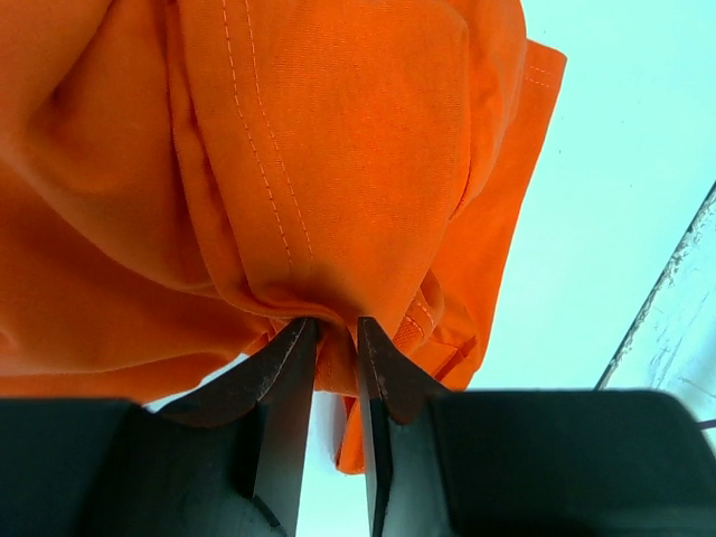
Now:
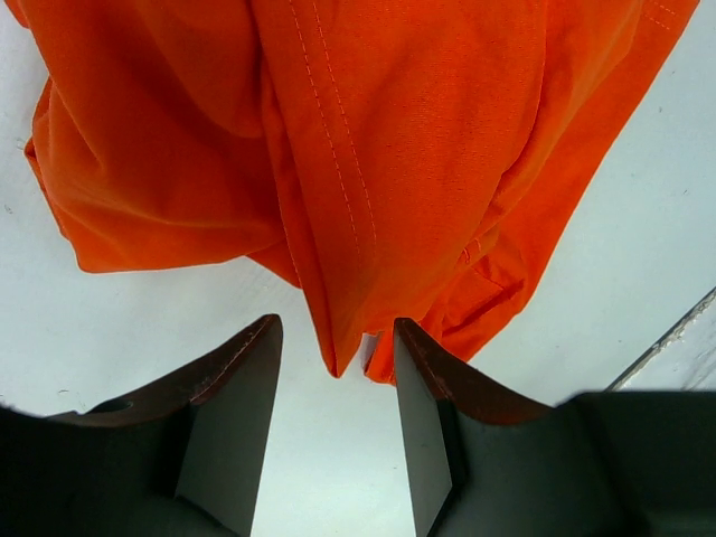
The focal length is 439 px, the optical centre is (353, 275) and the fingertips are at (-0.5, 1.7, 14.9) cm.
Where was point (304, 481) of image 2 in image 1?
out of view
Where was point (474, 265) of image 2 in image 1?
[429, 337]
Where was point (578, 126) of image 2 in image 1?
[493, 182]
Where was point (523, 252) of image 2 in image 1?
[468, 308]
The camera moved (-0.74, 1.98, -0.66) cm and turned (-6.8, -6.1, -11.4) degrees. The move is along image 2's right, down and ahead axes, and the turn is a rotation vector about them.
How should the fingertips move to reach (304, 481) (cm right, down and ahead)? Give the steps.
Same point in image 1: out of view, so can't triangulate
Depth by eye ~ 34.0 cm
Right of the camera = (x - centre x) * depth / focal length = (304 - 353) * 34.0 / 439 = -3.8 cm
Down from the camera = (y - centre y) * depth / focal length = (481 - 275) * 34.0 / 439 = 16.0 cm
Offset = (right, down, depth) - fingertips = (-3.8, 16.0, 34.0) - (-0.5, 1.7, 14.9) = (-3.3, 14.3, 19.1) cm
Between the fingers? no
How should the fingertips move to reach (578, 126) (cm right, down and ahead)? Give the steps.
Same point in image 1: (493, 182)
Lens distortion: small
Corrected for the turn = (493, 182) rotated by (6.8, 6.1, 11.4) degrees = (574, 158)
Shift in y = 158 - 126 = 32 px
Pixels from centre = 158 - 275 = -117 px
Depth = (focal length * move down - pixels from centre * move ahead) / shift = (439 * 1.98 - (-117) * (-0.66)) / 32 = (869.22 - 77.22) / 32 = 792 / 32 = 24.8 cm
Right of the camera ~ 12.9 cm
Down from the camera ~ -8.5 cm
Offset = (right, down, depth) - fingertips = (12.9, -8.5, 24.8) - (-0.5, 1.7, 14.9) = (13.4, -10.2, 9.9) cm
Between the fingers? no
